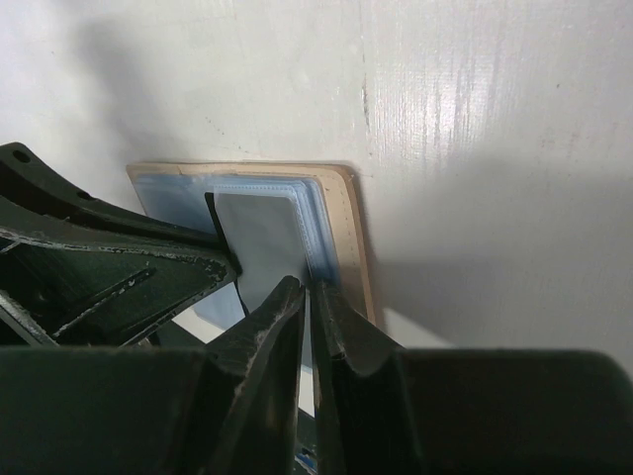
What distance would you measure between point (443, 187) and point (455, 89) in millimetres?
26

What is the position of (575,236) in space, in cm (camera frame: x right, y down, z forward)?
(6.2, 0.0, 9.1)

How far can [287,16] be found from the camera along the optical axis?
0.113m

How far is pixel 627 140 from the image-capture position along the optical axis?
0.076 metres

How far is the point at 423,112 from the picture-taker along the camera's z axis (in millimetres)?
101

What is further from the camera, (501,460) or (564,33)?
(564,33)

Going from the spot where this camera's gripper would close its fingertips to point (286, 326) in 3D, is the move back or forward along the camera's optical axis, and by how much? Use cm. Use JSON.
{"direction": "back", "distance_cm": 5.6}

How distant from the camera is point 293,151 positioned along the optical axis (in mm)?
138

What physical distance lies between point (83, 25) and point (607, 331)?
24.5 centimetres

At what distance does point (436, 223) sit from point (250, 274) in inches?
3.89

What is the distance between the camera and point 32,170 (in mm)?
174

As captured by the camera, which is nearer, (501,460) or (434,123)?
(501,460)

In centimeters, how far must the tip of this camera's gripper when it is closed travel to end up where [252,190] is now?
4.3

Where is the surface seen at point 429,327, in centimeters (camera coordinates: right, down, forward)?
(4.1, 3.2, 13.6)

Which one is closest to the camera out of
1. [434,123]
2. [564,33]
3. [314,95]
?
[564,33]

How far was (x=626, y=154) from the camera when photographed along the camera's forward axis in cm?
7.8

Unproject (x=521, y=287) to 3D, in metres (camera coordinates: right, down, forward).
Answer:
(0.057, 0.015, 0.106)

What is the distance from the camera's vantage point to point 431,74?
3.74 inches

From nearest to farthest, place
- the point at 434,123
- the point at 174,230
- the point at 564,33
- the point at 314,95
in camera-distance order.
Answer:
the point at 564,33 → the point at 434,123 → the point at 314,95 → the point at 174,230

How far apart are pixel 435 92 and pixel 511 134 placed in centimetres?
2.1

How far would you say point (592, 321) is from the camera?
98mm

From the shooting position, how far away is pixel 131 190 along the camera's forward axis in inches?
9.75

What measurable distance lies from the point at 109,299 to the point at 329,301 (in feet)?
0.378

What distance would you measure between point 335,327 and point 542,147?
0.062 meters

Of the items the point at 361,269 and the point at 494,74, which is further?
the point at 361,269

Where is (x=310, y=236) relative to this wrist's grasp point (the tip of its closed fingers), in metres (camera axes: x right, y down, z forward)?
(0.001, -0.018, -0.004)

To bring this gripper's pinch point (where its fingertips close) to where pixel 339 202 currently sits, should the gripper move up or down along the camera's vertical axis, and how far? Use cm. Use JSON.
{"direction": "up", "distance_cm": 2.9}
